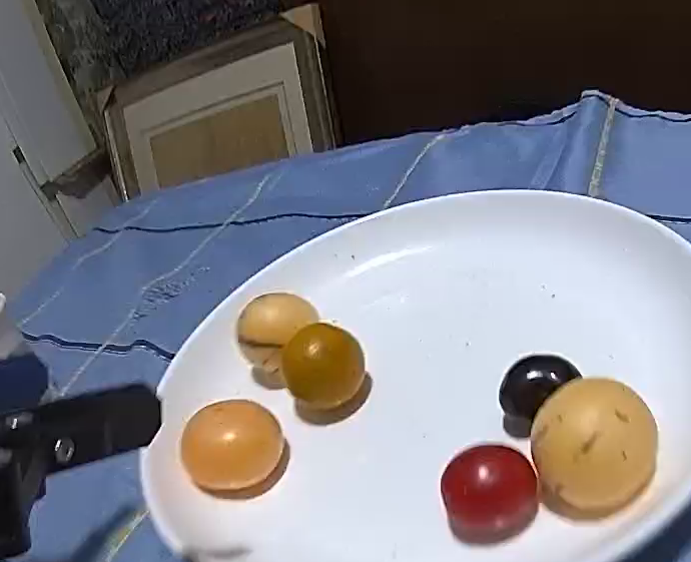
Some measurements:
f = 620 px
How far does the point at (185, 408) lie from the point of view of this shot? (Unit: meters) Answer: About 0.281 m.
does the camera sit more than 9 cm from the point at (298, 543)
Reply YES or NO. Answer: YES.
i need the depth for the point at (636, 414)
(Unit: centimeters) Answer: About 17.5 cm.
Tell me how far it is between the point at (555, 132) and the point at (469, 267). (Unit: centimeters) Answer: About 21.0 cm.
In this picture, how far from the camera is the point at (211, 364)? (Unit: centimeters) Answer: About 30.7 cm.
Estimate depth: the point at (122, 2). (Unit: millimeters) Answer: About 1487 mm.
